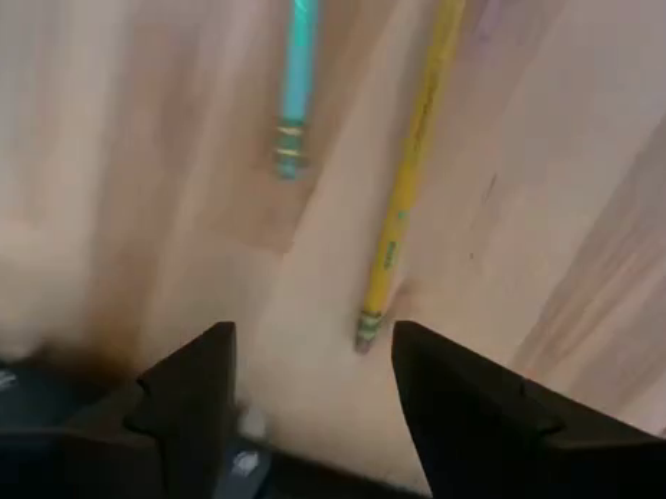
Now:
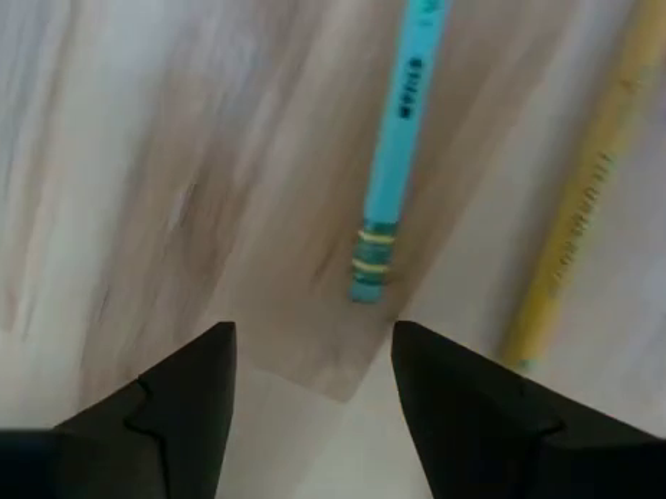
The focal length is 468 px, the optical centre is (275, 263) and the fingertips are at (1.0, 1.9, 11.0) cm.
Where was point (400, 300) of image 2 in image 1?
[317, 168]
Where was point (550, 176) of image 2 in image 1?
[407, 76]
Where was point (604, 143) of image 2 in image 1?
[438, 52]
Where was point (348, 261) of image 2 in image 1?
[274, 148]
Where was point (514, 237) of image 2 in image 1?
[388, 122]
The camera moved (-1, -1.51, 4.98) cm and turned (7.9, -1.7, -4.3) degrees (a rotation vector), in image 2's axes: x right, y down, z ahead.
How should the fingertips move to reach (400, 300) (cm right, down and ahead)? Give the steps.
Match in image 1: (317, 168)
Lens distortion: small
With the camera's turn undone = (317, 168) rotated by (-7.9, 1.7, 4.3) degrees = (335, 237)
Parallax in x = 335 - 400 = -65 px
Pixels from centre = 335 - 275 = 60 px
Depth = (focal length × move right - pixels from centre × move ahead) / parallax = (468 × (-1) - 60 × 4.98) / (-65) = (-468 - 298.8) / (-65) = -766.8 / (-65) = 11.8 cm
Right of the camera = (x - centre x) × depth / focal length = (400 - 275) × 11.8 / 468 = 3.2 cm
Down from the camera = (y - centre y) × depth / focal length = (300 - 263) × 11.8 / 468 = 0.9 cm
From the fingertips = (right, down, depth) - fingertips = (3.2, 0.9, 11.8) - (1.0, 1.9, 11.0) = (2.2, -1.0, 0.8) cm
If I closed now, would that point be between the fingertips? maybe
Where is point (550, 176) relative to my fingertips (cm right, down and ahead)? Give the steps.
Match in image 1: (407, 76)
Lens distortion: small
With the camera's turn undone = (407, 76) rotated by (-7.9, 1.7, 4.3) degrees = (427, 156)
Parallax in x = 427 - 550 = -123 px
Pixels from centre = 427 - 275 = 152 px
Depth = (focal length × move right - pixels from centre × move ahead) / parallax = (468 × (-1) - 152 × 4.98) / (-123) = (-468 - 756.96) / (-123) = -1224.96 / (-123) = 10.0 cm
Right of the camera = (x - centre x) × depth / focal length = (550 - 275) × 10.0 / 468 = 5.9 cm
Down from the camera = (y - centre y) × depth / focal length = (176 - 263) × 10.0 / 468 = -1.9 cm
From the fingertips = (right, down, depth) - fingertips = (5.9, -1.9, 10.0) - (1.0, 1.9, 11.0) = (4.9, -3.8, -1.0) cm
If I closed now, would that point be between the fingertips? no
